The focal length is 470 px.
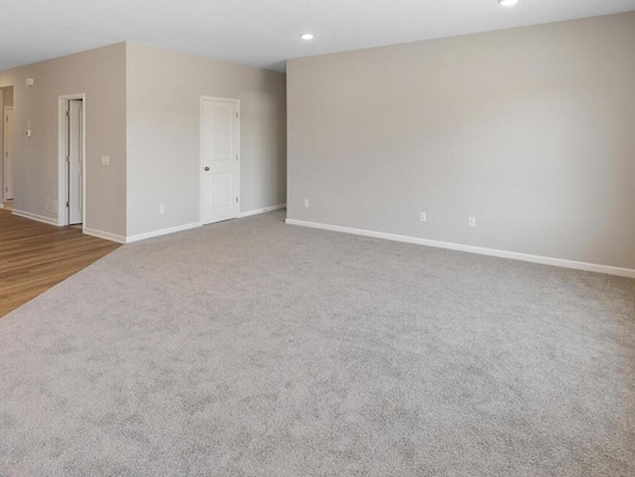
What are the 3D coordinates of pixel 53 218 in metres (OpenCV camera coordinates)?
(-4.22, -0.31, 7.22)

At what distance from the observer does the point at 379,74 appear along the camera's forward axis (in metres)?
6.23

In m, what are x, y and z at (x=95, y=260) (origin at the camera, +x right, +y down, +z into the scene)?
(-2.51, 0.25, 5.15)

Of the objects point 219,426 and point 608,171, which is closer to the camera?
point 219,426

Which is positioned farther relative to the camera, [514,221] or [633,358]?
[514,221]

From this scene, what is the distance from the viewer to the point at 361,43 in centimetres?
598

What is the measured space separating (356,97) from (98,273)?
4072 mm

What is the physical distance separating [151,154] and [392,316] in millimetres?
4263

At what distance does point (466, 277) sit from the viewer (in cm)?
472

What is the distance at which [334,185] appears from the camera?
271 inches

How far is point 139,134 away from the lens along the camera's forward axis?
19.8 feet

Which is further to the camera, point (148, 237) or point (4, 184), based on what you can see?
point (4, 184)

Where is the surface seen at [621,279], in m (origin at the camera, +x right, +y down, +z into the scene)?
(2.99, 0.40, 4.76)

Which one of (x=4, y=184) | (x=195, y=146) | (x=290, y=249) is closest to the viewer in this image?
(x=290, y=249)

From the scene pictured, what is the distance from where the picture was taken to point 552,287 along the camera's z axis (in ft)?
14.5

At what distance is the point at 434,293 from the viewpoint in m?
4.18

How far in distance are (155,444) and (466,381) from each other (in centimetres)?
165

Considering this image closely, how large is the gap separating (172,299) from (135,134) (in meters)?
3.07

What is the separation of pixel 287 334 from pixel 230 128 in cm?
513

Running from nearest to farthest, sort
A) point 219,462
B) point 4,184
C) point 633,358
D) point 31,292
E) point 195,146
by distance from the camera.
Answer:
1. point 219,462
2. point 633,358
3. point 31,292
4. point 195,146
5. point 4,184

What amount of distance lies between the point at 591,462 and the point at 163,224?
5.78 metres

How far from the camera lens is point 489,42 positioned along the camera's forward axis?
5.36m

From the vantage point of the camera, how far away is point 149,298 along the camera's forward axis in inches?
153
